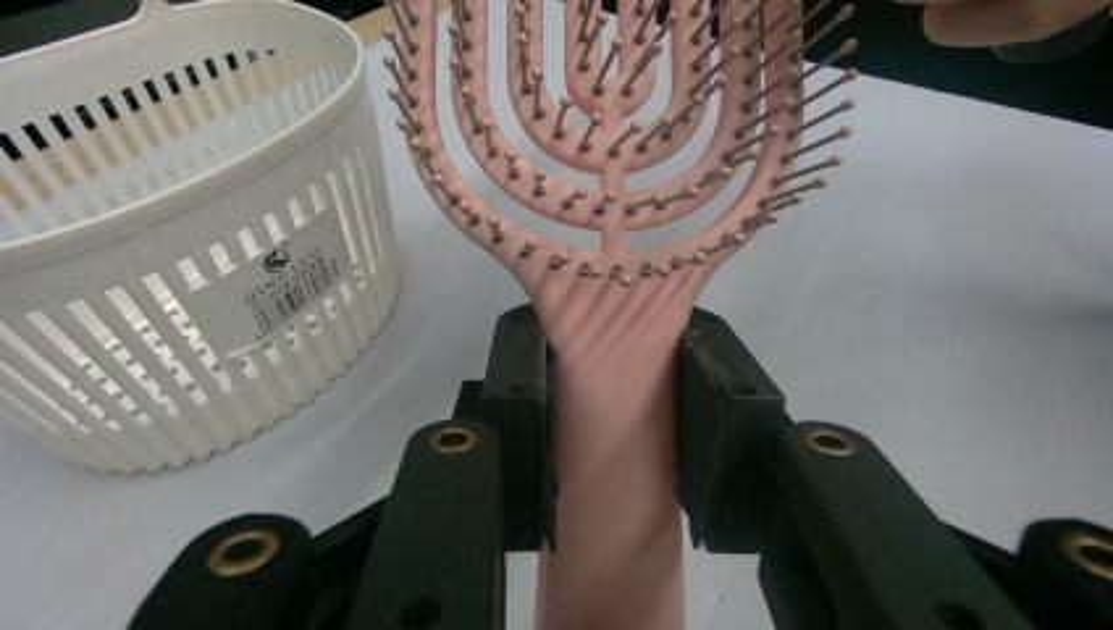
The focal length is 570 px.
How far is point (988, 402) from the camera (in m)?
0.22
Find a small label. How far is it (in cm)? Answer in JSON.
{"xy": [253, 300], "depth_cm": 16.4}
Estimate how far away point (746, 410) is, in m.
0.07
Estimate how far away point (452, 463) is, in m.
0.07
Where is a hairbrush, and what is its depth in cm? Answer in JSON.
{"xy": [578, 274], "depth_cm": 7.9}
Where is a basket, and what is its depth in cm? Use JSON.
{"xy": [198, 266], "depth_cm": 14.7}
